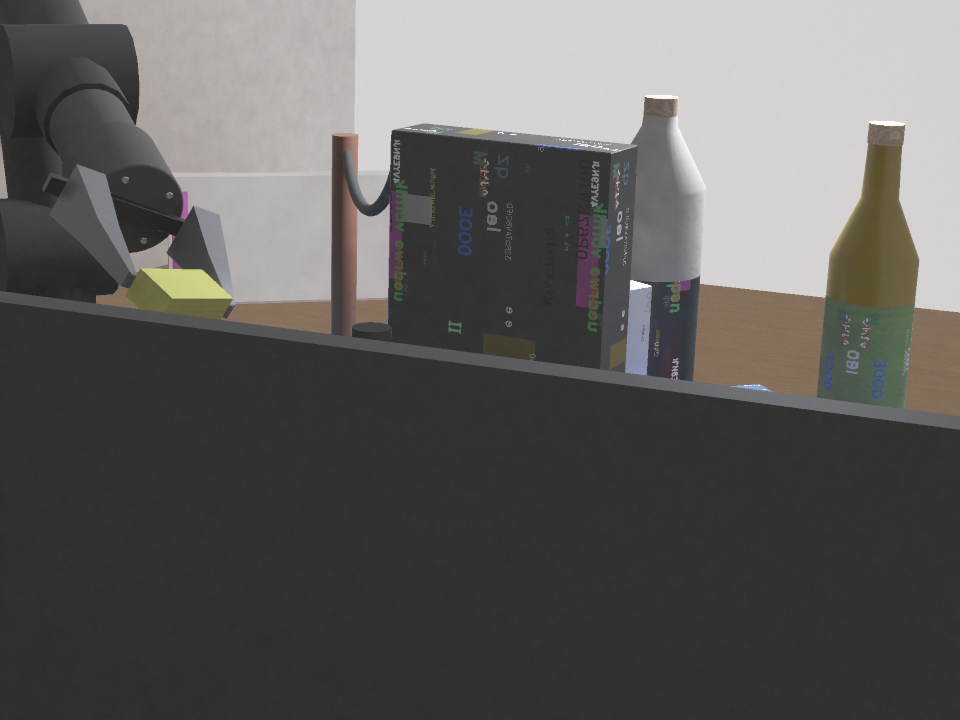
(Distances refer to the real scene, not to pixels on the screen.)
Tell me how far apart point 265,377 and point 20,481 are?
6.59 inches

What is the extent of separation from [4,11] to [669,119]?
560 mm

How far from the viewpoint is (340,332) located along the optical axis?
1.706 m

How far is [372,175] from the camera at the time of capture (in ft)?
9.549

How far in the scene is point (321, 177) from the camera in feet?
9.480

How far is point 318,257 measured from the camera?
2.927 m

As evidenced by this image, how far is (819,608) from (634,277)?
0.733m

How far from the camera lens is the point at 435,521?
31.91 inches

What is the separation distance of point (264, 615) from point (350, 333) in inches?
34.03

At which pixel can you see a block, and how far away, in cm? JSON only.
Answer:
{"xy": [179, 293], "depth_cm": 102.2}

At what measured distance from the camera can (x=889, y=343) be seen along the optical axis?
4.667ft

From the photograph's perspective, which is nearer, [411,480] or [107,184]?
[411,480]

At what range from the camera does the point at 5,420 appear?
889 mm

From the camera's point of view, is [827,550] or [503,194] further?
[503,194]

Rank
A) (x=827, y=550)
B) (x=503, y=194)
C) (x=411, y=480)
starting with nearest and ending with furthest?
1. (x=827, y=550)
2. (x=411, y=480)
3. (x=503, y=194)

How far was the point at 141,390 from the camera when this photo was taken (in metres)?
0.853

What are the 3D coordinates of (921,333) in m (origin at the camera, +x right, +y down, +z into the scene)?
(1.425, -0.086, 5.371)

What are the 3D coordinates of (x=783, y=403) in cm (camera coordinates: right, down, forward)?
(13.5, 1.9, 73.8)
